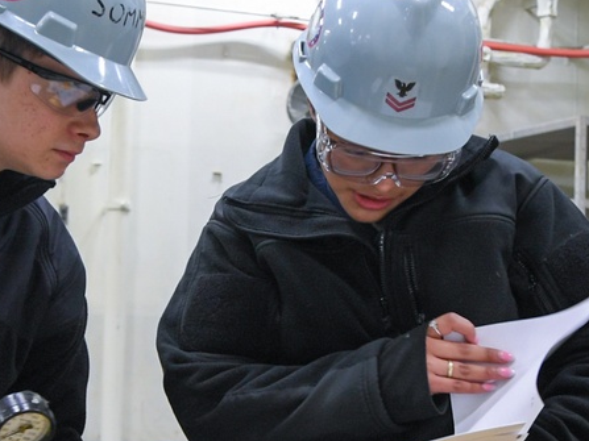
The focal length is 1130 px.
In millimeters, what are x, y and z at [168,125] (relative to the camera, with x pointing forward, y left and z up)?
(5785, 645, 484)

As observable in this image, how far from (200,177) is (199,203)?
136 mm

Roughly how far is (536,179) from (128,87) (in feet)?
1.99

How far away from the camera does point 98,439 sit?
5476mm

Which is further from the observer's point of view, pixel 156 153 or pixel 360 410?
pixel 156 153

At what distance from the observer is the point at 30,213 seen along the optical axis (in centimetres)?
151

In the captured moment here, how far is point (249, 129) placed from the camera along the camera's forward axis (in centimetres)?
598

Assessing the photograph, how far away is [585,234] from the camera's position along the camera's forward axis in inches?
63.0

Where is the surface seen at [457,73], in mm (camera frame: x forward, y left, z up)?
(1489, -206, 187)

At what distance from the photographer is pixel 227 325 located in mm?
1556

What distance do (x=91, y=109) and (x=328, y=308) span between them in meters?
0.42

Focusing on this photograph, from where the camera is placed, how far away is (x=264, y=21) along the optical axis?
5.95m

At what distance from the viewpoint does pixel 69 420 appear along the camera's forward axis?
1.56 m

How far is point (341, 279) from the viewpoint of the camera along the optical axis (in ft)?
5.11

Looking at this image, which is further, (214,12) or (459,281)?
(214,12)

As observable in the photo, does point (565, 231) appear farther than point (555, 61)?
No

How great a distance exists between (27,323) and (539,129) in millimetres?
4297

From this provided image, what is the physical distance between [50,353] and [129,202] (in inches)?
161

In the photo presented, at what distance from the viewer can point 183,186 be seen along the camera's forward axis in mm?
5792

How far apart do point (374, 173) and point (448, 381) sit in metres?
0.29

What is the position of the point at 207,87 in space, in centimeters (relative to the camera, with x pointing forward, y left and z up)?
(589, 45, 69)
